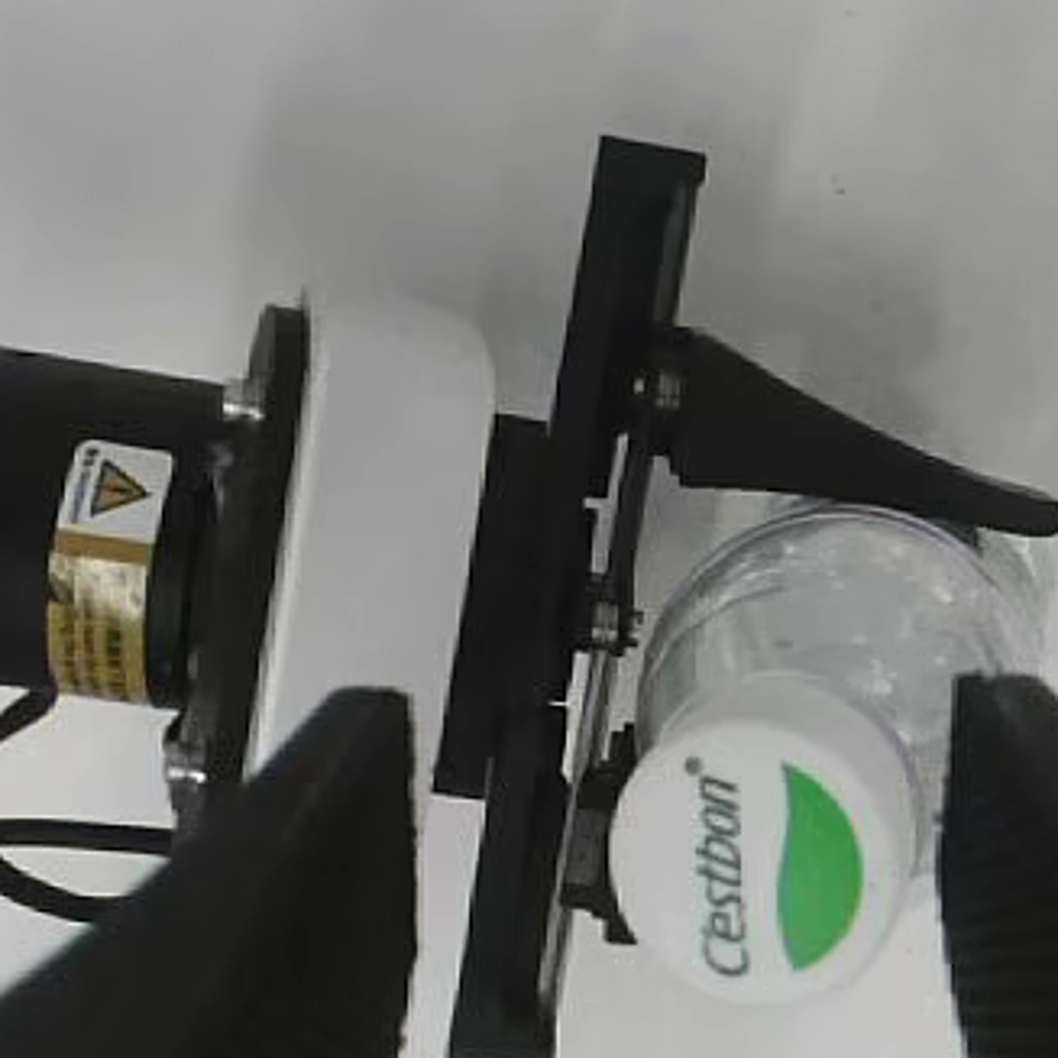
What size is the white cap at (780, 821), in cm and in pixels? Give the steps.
True span ≈ 3.2 cm
Edges: (678, 975), (856, 709)
Span in the image = √((856 - 678)² + (975 - 709)²) = 320 px
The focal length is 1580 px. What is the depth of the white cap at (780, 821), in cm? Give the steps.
Depth = focal length · true span / span in the image = 1580 · 3.2 / 320 = 15.8 cm
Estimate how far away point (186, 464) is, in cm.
24.3
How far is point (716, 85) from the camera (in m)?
0.337
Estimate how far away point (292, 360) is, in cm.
17.6
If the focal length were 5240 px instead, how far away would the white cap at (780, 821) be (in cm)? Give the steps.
Depth = focal length · true span / span in the image = 5240 · 3.2 / 320 = 52.4 cm
